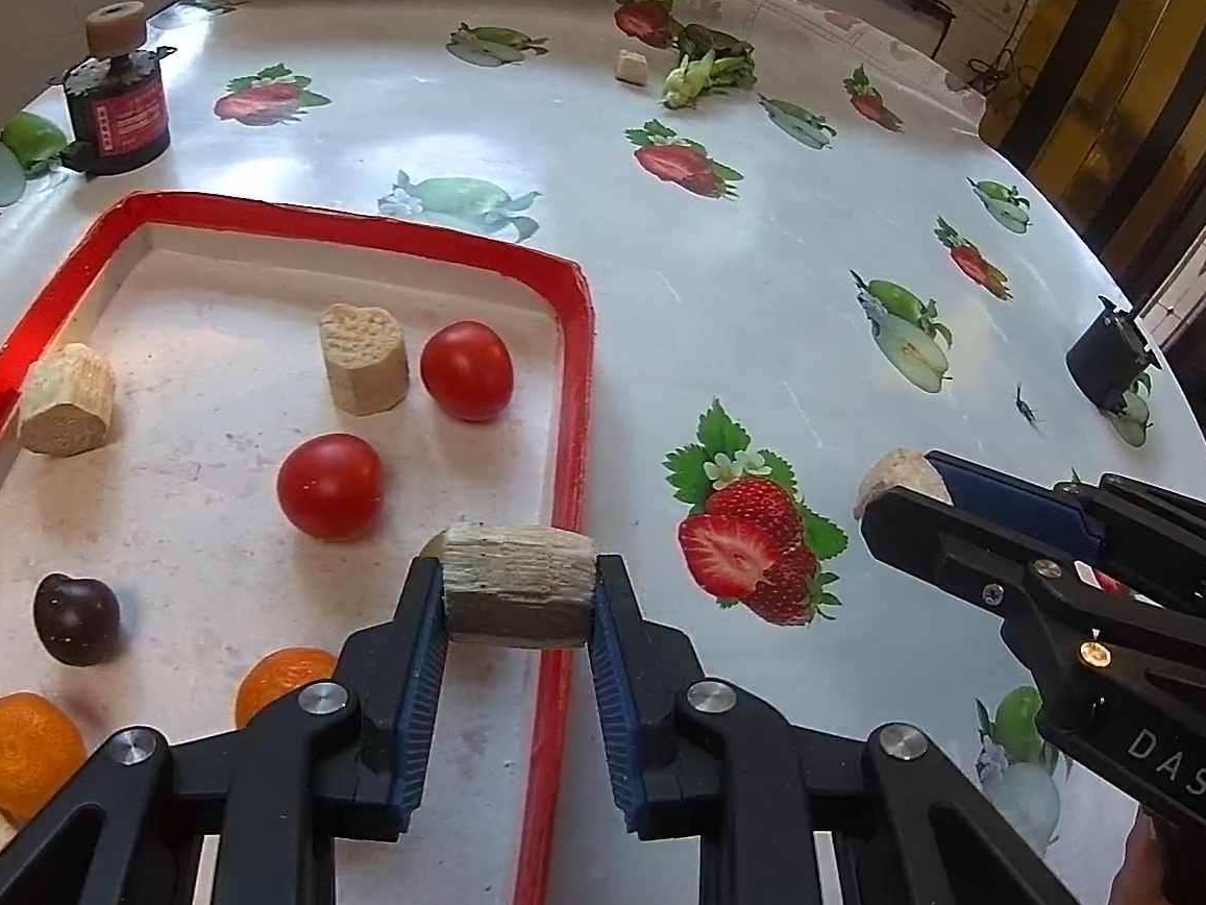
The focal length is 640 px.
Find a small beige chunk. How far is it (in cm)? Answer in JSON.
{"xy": [514, 584], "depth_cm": 11.1}
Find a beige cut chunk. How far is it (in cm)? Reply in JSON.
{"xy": [68, 387], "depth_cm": 17.1}
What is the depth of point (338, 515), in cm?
17.6
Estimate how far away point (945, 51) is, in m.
1.064
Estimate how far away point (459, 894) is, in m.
0.135
